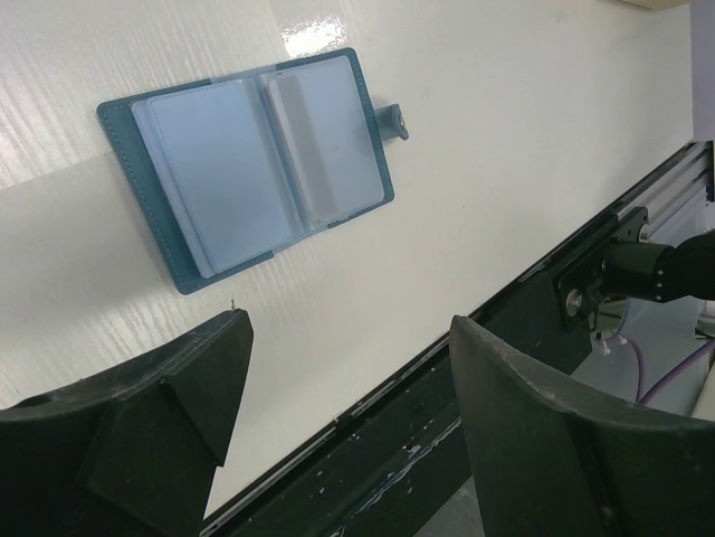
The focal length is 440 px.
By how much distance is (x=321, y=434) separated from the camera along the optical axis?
0.31 meters

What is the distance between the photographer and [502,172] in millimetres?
382

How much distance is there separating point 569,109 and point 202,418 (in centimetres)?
44.5

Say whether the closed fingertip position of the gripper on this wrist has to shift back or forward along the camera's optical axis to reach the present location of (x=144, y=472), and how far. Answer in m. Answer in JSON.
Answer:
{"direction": "back", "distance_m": 0.071}

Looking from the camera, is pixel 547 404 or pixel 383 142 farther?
pixel 383 142

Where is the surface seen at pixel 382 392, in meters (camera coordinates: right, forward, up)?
(0.016, 0.340, -0.093)

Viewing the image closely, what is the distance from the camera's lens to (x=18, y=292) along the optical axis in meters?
0.20

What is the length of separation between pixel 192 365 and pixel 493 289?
13.32 inches

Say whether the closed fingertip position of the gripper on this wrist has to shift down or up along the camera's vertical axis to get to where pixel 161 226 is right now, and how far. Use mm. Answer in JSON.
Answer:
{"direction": "up", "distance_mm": 40}

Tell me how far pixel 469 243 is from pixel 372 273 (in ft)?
0.34

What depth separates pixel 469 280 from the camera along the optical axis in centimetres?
37.8

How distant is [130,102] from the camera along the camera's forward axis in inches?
8.34

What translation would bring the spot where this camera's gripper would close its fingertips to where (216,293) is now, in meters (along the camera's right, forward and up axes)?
(-0.080, 0.104, 0.004)

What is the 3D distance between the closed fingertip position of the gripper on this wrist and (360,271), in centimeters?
16.2

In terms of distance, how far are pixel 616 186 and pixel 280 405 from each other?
0.45m

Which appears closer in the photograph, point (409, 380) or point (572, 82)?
point (409, 380)

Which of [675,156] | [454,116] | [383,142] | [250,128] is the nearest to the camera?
[250,128]

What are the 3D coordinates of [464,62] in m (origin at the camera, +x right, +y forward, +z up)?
(0.079, 0.338, 0.163)

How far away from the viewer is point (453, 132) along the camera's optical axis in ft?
1.12

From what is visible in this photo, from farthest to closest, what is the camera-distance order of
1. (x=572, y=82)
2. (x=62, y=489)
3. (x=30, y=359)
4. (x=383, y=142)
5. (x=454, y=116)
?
1. (x=572, y=82)
2. (x=454, y=116)
3. (x=383, y=142)
4. (x=30, y=359)
5. (x=62, y=489)

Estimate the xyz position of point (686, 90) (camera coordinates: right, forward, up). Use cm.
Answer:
(42.0, 56.0, 23.6)

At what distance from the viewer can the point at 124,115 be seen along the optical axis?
0.21 meters

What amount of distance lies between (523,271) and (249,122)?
0.29 meters

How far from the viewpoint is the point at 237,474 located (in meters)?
0.28

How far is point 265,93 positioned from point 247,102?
0.01 m

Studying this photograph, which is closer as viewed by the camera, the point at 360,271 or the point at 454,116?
the point at 360,271

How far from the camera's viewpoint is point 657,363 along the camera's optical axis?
2.094 ft
